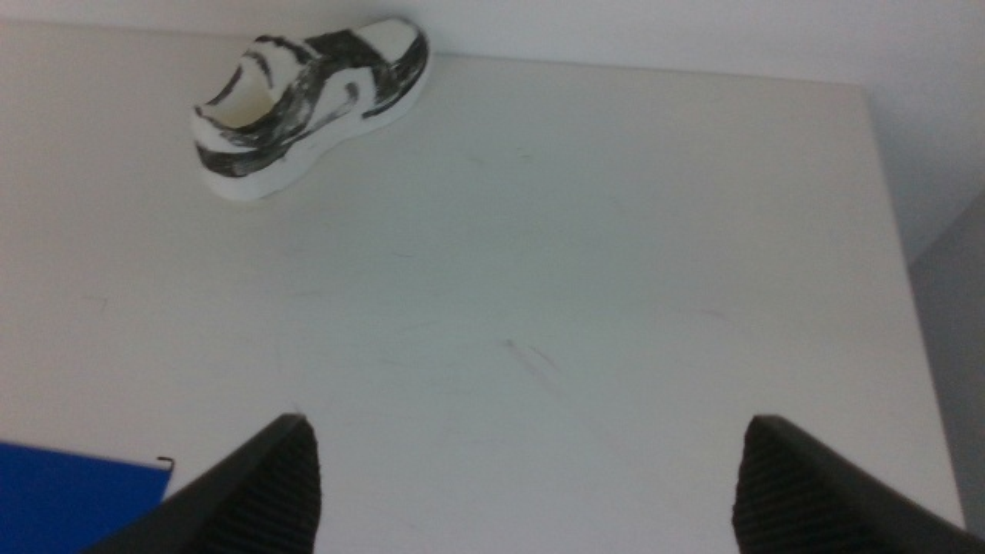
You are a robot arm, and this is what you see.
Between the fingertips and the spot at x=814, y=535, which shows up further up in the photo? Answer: the fingertips
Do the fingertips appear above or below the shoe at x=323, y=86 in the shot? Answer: below
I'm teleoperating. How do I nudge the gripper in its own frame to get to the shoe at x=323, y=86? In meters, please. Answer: 0.107 m left, then 0.033 m up, then 0.321 m forward
